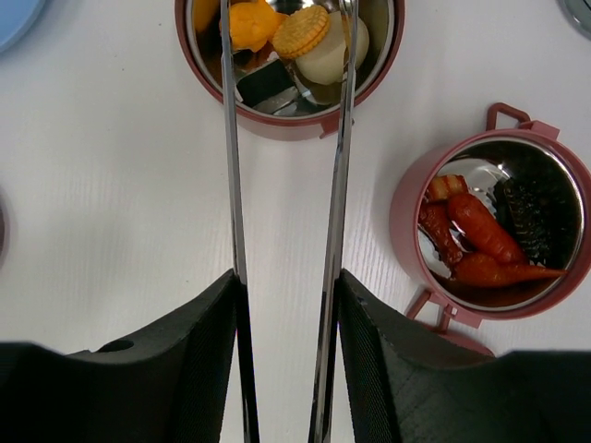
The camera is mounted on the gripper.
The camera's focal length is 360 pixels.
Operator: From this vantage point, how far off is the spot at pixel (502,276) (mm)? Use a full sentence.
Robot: The distance from the camera to the spot at pixel (502,276) is 303 millimetres.
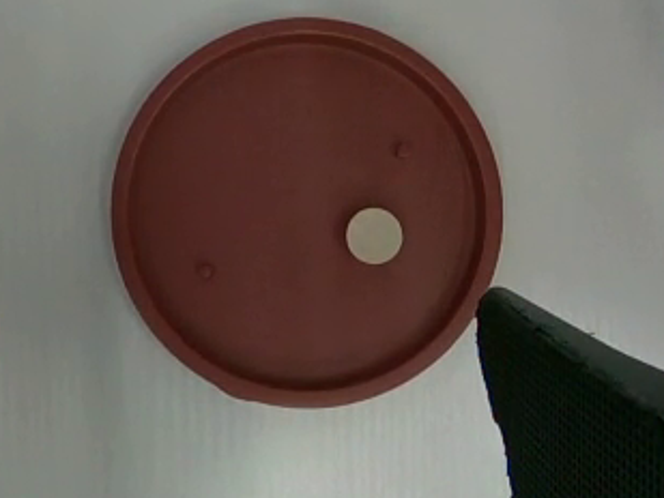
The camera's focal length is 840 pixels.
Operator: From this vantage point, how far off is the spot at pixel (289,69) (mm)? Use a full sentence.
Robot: The distance from the camera to the spot at pixel (289,69) is 319 millimetres.
